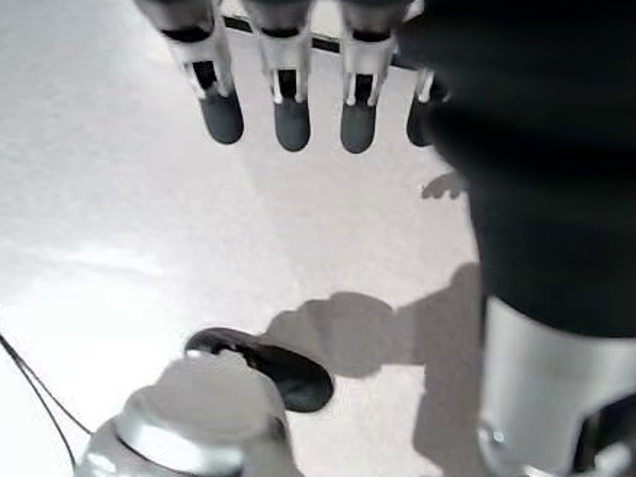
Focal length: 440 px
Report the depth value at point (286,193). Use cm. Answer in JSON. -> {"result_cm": 62.6}
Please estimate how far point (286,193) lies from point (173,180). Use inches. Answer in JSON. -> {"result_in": 6.0}
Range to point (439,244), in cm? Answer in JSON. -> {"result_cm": 62.6}
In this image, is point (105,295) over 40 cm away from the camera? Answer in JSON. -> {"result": true}
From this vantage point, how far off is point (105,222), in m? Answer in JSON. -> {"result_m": 0.591}
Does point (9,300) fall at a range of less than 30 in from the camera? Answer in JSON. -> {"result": true}
